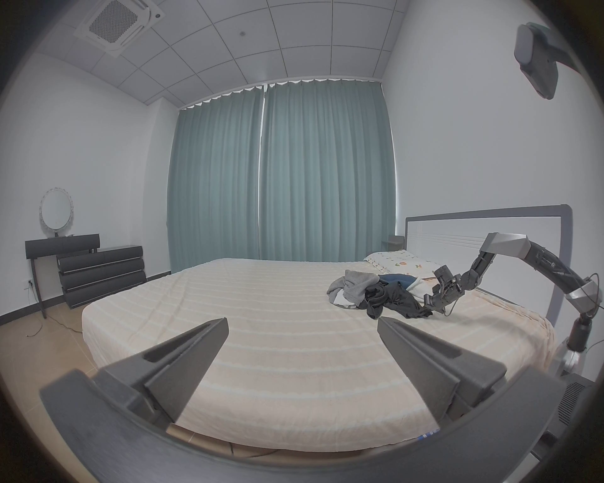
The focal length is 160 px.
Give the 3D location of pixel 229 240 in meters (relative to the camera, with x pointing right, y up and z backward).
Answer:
(-0.961, 0.015, -2.066)

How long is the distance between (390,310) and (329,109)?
2.346 m

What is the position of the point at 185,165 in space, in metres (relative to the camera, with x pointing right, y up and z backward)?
(-1.800, 1.179, -2.056)

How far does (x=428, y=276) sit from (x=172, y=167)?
11.424ft

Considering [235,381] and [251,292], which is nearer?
[235,381]

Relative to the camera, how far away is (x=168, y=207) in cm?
214.3

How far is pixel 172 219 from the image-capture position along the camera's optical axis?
2152 millimetres

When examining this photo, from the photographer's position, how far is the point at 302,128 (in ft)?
6.036

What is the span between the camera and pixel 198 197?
2.070 meters

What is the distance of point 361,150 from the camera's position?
1795 mm

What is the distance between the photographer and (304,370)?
336 millimetres

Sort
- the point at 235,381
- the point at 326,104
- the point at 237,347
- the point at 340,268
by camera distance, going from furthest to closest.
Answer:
1. the point at 326,104
2. the point at 340,268
3. the point at 237,347
4. the point at 235,381

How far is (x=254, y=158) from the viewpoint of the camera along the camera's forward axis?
1935 mm

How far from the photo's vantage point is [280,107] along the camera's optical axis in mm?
1837

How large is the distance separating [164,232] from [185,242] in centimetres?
45.2

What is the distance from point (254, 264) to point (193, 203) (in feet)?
4.966

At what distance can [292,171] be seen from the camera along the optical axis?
1.904 meters

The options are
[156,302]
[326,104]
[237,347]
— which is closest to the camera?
[237,347]

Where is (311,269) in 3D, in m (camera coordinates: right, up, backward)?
(0.082, -0.232, -1.320)

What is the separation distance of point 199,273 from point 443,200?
6.293ft

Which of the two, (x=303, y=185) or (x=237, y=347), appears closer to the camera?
(x=237, y=347)

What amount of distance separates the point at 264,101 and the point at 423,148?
2.113 m

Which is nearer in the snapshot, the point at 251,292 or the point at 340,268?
the point at 251,292
